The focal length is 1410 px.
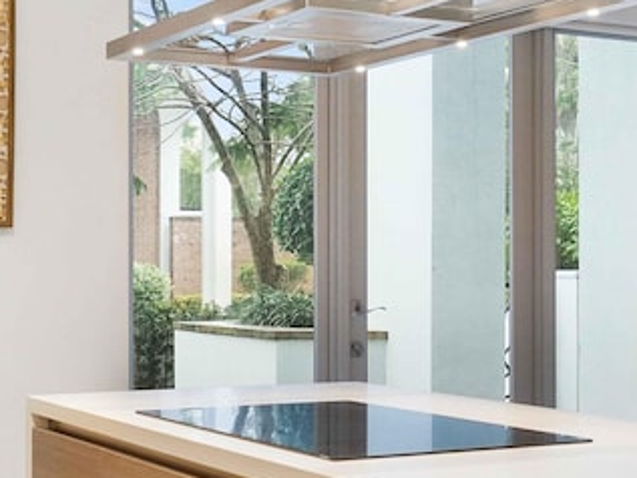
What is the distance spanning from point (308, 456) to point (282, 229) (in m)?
2.62

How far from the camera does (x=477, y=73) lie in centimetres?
517

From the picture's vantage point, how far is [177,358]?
4733mm

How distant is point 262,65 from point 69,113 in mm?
1357

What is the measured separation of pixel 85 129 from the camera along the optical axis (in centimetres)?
455

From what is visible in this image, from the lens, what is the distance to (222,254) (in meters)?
4.78

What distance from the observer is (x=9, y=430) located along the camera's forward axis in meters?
4.42

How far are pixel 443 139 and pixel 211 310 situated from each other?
106cm

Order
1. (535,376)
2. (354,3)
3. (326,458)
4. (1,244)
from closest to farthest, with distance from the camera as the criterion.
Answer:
(326,458) → (354,3) → (1,244) → (535,376)

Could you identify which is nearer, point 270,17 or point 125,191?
point 270,17

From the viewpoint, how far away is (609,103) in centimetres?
543

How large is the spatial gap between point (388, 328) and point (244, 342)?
53 cm

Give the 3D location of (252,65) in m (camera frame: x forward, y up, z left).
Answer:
(3.34, 0.41, 0.16)

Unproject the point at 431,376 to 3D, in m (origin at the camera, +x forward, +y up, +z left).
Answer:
(5.04, -0.49, -0.40)

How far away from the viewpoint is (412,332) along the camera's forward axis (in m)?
5.01

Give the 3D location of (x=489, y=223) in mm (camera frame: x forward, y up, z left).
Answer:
(5162, 55, -627)

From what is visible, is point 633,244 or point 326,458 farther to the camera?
point 633,244

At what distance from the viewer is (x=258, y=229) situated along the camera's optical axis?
15.9 feet

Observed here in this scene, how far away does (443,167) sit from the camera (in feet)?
16.7

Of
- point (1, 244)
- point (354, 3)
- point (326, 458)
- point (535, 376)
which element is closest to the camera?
point (326, 458)

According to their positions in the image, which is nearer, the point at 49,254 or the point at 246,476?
the point at 246,476

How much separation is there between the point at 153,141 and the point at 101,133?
0.72ft

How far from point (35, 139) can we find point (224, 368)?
99cm
